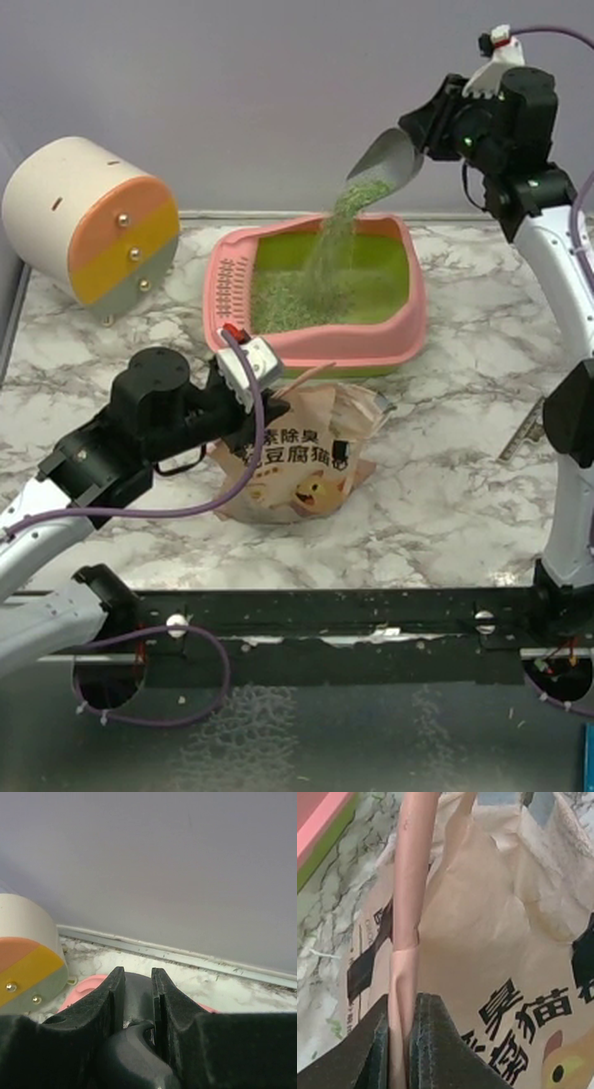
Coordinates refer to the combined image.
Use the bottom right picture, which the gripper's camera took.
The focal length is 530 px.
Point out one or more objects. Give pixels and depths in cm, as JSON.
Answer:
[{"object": "thin pink strip", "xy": [408, 906], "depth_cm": 13.1}]

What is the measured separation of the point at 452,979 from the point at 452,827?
0.164 ft

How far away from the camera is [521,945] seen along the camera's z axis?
190 mm

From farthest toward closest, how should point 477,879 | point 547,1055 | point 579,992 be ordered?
1. point 547,1055
2. point 579,992
3. point 477,879

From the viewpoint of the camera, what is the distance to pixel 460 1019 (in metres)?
0.191

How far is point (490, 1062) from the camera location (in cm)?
21.2

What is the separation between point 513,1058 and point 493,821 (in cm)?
10.2

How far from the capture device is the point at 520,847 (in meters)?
0.180

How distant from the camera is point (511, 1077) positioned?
0.742 ft

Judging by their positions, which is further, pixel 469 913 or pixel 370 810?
pixel 370 810

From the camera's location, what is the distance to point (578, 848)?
209 mm

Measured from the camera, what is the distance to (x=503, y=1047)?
217mm

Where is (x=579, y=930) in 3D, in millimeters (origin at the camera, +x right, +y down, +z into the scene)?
(51, -4, 203)

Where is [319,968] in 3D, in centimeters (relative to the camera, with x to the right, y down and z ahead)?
(-9.8, 2.2, 41.1)

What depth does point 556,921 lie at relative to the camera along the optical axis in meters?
0.194

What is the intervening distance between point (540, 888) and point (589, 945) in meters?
0.039

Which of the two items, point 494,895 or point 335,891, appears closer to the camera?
point 494,895

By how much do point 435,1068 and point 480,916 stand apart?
89 mm
